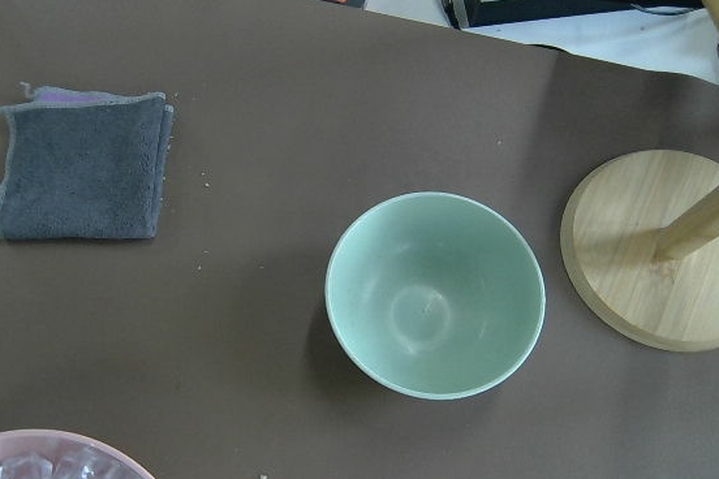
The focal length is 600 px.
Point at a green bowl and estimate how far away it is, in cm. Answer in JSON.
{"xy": [438, 298], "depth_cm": 41.9}
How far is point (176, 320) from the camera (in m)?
0.44
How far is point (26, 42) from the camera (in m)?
0.52
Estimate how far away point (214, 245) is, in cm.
45.2
